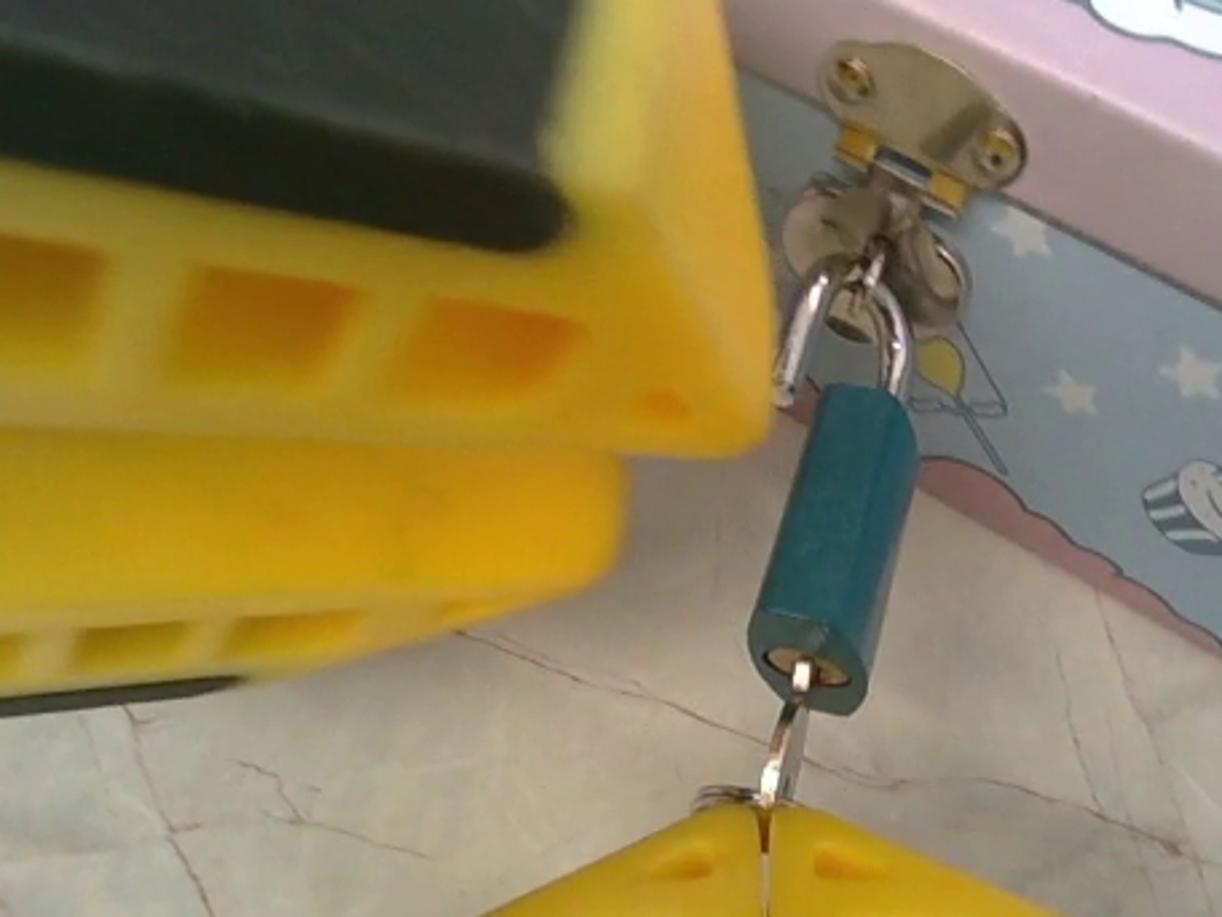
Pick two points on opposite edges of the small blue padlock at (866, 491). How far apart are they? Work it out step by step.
True span ≈ 1.3 cm
Endpoints: (793, 484), (913, 496)
Span in pixels = √((913 - 793)² + (496 - 484)²) = 121 px
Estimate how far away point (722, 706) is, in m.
0.137
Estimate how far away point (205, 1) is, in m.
0.036
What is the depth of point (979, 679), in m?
0.143
